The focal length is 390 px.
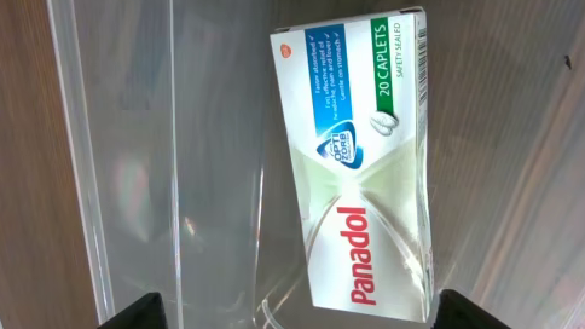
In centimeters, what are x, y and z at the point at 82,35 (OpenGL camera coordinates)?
(-11.4, 7.0, -21.7)

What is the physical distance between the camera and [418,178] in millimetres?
137

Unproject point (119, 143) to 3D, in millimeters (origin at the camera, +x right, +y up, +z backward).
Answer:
(-104, 13, -238)

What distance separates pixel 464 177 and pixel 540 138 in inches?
1.27

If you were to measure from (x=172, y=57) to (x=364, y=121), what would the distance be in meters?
0.11

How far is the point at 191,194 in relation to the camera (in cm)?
23.1

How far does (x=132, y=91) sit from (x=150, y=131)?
23mm

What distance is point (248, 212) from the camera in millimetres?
219

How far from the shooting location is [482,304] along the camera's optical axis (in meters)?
0.19

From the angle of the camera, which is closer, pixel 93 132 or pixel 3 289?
pixel 93 132

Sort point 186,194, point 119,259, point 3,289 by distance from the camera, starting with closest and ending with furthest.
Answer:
point 186,194, point 119,259, point 3,289

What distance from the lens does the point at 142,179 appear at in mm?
242

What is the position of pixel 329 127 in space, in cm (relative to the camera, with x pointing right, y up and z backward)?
(1.3, 1.3, -14.1)

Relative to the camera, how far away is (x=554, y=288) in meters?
0.17

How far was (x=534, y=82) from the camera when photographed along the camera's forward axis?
143mm

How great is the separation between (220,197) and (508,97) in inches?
5.95

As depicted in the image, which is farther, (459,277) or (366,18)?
(459,277)

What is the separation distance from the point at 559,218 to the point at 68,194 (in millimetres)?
294

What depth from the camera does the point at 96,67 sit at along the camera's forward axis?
8.75 inches

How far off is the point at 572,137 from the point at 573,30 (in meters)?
0.04

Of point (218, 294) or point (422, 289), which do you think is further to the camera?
point (218, 294)

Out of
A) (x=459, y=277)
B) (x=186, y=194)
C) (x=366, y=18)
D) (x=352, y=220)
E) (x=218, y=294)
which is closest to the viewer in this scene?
(x=366, y=18)

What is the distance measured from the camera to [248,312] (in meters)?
0.25
